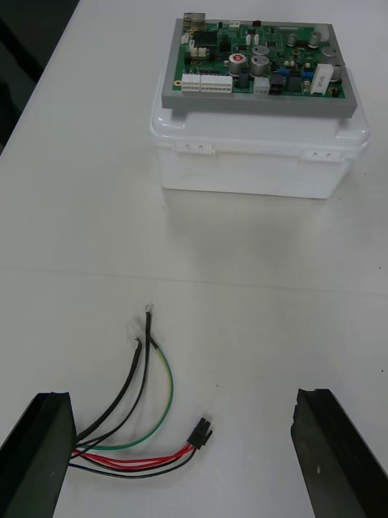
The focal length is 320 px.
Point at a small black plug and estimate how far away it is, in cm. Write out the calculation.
Pixel: (201, 434)
Opposite edges: (194, 429), (208, 438)
Size in the image = √((208 − 194)² + (438 − 429)²) = 17 px
True size ≈ 1.5 cm
Distance = focal length × true size ÷ size in the image = 320 × 1.5 ÷ 17 = 28.2 cm
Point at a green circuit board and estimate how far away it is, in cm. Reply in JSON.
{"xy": [216, 60], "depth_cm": 34.7}
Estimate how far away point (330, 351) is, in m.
0.34
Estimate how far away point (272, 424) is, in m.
0.31
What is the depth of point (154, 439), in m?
0.30
